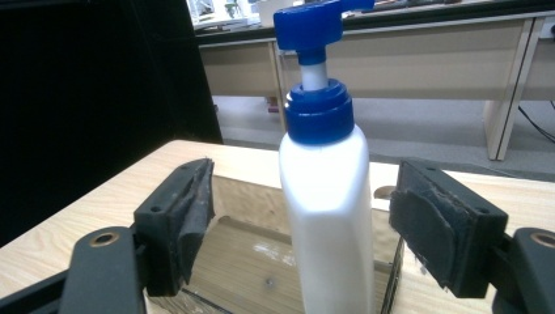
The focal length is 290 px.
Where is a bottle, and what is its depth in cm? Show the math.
Pixel: (325, 160)
Edges: (280, 157), (369, 156)
Span in pixels = √((369 − 280)² + (157 − 156)²) = 89 px
True span ≈ 4.6 cm
Depth = focal length × true span / span in pixels = 290 × 4.6 / 89 = 15.0 cm
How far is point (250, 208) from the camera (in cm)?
39.4
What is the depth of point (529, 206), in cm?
35.5
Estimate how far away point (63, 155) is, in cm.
120.4
